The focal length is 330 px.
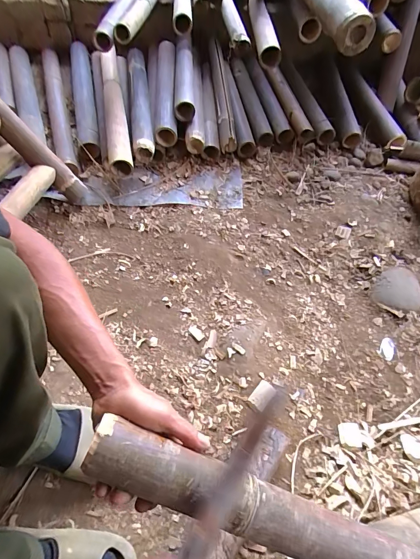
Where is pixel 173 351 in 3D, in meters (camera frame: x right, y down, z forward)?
(-0.076, 0.150, 0.684)

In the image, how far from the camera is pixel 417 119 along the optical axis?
43.37 inches

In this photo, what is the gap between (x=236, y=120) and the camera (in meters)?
1.032

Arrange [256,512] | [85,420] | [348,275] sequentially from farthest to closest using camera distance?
[348,275]
[85,420]
[256,512]

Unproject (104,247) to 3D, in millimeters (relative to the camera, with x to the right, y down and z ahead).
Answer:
(-265, -81, 831)

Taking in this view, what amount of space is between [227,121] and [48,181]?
0.544 meters

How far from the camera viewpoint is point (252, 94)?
110.7 cm

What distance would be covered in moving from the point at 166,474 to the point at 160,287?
496mm

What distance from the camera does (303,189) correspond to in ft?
3.164

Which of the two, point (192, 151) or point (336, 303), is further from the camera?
point (192, 151)

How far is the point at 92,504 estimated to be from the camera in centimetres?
53.7

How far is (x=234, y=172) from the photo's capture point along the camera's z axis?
0.993 m

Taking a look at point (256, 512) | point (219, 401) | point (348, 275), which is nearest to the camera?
point (256, 512)

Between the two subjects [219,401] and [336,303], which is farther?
[336,303]

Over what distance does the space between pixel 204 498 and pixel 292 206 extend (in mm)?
788

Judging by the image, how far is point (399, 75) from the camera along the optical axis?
114.1cm

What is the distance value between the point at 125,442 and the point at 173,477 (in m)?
0.057

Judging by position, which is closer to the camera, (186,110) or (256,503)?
(256,503)

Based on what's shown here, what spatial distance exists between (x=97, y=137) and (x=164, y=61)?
0.393m

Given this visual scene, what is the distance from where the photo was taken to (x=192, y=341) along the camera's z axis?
2.301 ft

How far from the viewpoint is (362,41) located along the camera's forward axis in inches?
30.76

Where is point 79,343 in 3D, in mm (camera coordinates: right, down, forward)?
(-147, 72, 372)

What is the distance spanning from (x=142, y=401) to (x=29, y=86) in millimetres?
1138
